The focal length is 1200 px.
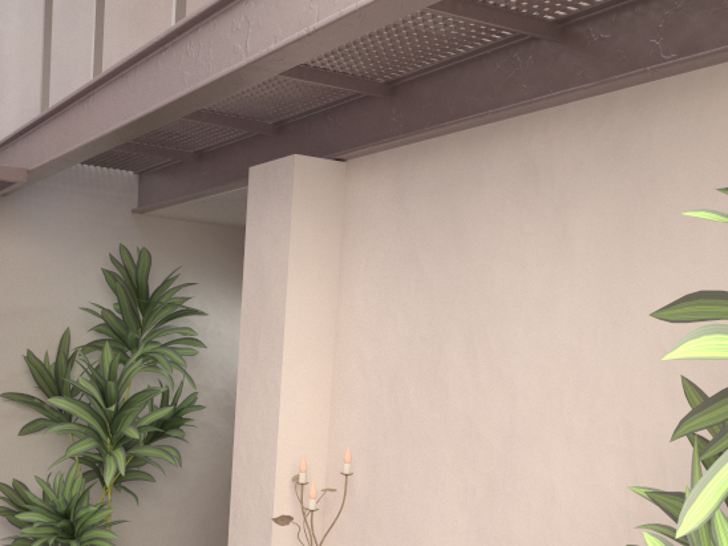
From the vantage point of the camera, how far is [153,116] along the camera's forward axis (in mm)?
3652

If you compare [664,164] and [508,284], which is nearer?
[664,164]

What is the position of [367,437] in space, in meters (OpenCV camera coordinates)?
(0.01, 0.52, 3.82)

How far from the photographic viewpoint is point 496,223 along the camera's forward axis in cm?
328

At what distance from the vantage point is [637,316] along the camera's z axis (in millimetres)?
2721

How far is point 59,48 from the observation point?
6.06 meters

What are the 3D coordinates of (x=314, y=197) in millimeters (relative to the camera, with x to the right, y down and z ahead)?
(-162, -236, 4084)

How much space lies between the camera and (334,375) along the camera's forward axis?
4.07 metres

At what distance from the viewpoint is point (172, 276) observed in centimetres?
626

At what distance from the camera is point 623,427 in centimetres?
271

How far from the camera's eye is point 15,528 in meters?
5.83

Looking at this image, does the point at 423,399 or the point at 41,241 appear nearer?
the point at 423,399

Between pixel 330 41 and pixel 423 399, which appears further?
pixel 423 399

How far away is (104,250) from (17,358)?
680 mm

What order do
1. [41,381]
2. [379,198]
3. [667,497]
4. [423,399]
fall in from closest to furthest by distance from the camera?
[667,497], [423,399], [379,198], [41,381]

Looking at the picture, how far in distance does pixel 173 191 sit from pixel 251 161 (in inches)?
37.4

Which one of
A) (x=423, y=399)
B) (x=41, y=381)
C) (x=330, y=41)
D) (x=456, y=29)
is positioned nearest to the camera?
(x=330, y=41)

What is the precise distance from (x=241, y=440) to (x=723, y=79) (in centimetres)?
229

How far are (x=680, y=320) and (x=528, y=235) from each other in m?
1.63

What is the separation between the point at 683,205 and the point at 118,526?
4189 millimetres

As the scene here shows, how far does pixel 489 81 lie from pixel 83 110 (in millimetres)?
1689

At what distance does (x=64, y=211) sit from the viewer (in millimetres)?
6031

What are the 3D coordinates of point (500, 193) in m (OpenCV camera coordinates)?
(0.36, -0.20, 3.28)
